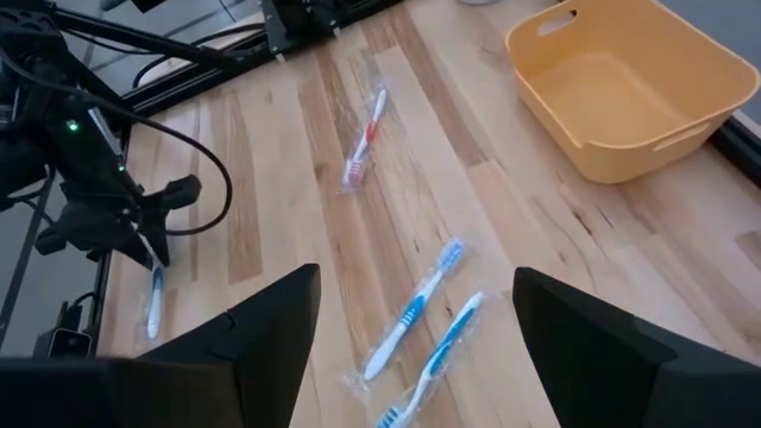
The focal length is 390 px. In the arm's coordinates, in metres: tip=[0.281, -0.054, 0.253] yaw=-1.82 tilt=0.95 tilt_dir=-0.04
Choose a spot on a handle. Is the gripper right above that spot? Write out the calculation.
Handle: at (678, 137)
Spot straight below the gripper: (481, 401)
Error right in the picture ~ 0.192 m
Error up in the picture ~ 0.187 m
Picture right, in the arm's axes = (cos(yaw), sin(yaw)) = (cos(-1.82), sin(-1.82)) = (-0.247, -0.969)
Picture up, in the arm's axes = (-sin(yaw), cos(yaw)) = (0.969, -0.247)
Move = error right * picture right + error up * picture up = 0.192 * (-0.247, -0.969) + 0.187 * (0.969, -0.247) = (0.134, -0.232) m
New position = tip + move = (0.281, -0.054) + (0.134, -0.232) = (0.415, -0.286) m
Distance to move = sqrt(0.134**2 + (-0.232)**2) = 0.268 m
Lined up (within 0.02 m)? 0.268 >= 0.02, so no
